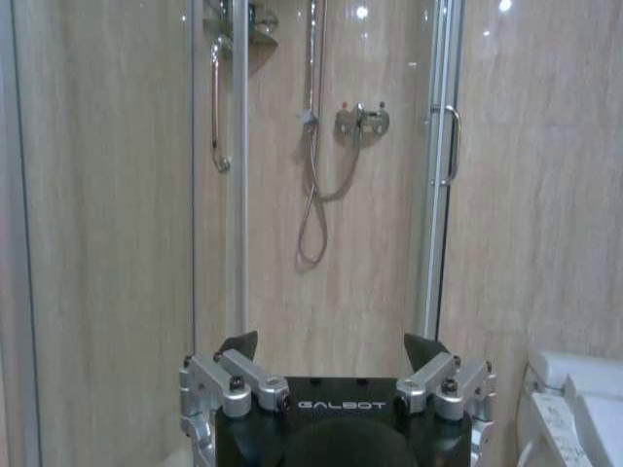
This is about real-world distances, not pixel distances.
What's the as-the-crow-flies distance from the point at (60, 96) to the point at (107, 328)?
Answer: About 379 mm
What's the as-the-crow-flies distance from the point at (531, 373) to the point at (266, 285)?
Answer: About 991 mm
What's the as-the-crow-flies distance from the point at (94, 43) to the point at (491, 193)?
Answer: About 1192 mm
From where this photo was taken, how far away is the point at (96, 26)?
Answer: About 631 mm
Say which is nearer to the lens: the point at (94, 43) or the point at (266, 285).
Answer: The point at (94, 43)
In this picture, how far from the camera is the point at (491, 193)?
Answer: About 1121 mm
